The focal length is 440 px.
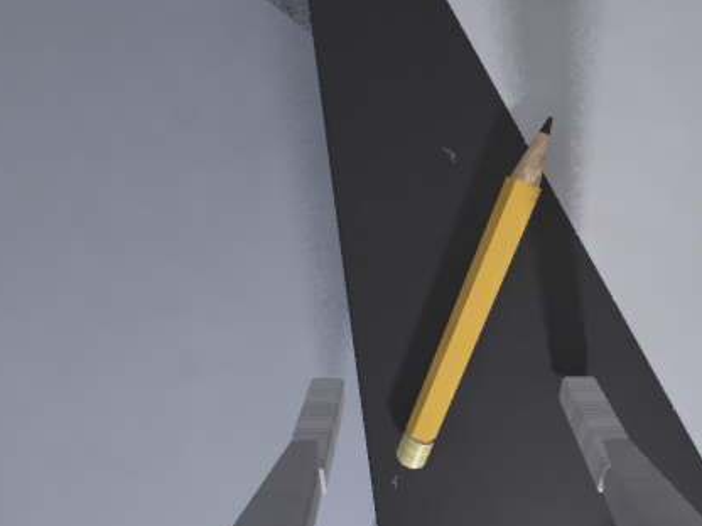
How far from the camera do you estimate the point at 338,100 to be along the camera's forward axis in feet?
0.410

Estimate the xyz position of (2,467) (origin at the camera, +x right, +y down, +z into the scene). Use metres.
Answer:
(-0.155, 0.095, 0.225)

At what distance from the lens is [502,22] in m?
0.107

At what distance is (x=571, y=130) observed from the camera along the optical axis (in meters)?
0.106

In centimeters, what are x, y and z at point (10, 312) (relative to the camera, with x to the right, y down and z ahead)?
(-15.6, 2.4, 23.5)

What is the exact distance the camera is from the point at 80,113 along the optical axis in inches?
11.01

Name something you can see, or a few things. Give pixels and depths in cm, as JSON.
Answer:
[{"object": "pencil", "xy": [475, 300], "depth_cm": 11.4}]

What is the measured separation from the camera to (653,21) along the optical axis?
9.6 cm

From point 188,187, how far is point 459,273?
286mm

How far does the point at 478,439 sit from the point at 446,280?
53 mm

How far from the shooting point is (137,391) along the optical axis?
29.9 centimetres

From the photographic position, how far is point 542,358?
0.394ft

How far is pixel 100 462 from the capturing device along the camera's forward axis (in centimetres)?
27.0
